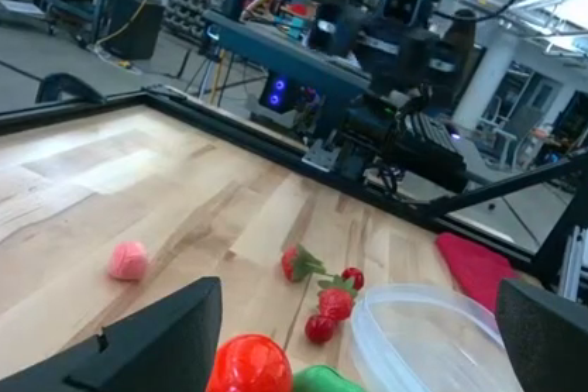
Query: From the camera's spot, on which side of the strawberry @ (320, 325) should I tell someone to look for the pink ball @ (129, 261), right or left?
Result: Left.
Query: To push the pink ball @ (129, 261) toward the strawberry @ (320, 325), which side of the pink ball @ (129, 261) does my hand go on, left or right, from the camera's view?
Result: Left.
